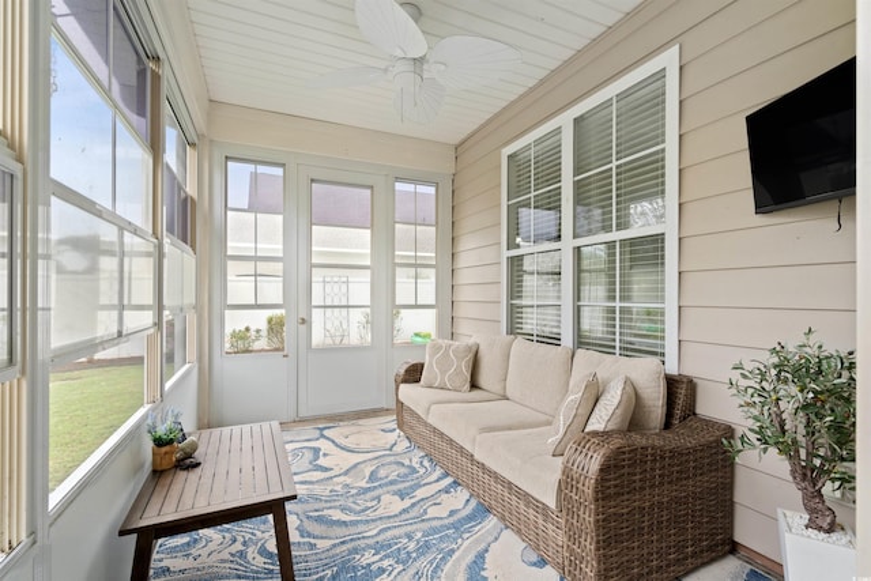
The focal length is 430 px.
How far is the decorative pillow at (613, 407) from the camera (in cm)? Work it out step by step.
Edges: (624, 375), (599, 432)
Actual size ≈ 30.5 cm
Size in pixels = √((624 - 599)² + (432 - 375)²) = 62 px
Distance from the camera = focal length × actual size / size in pixels = 430 × 30.5 / 62 = 211.5 cm
